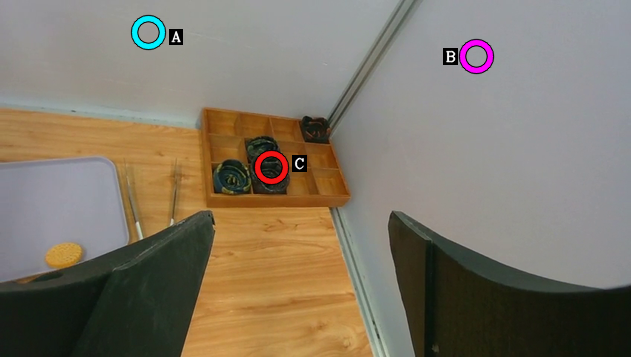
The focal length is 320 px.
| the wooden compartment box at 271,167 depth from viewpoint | 74.1 cm |
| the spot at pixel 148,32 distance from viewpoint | 61.2 cm |
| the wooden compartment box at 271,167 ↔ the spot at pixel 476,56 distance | 46.2 cm |
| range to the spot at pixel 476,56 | 54.8 cm |
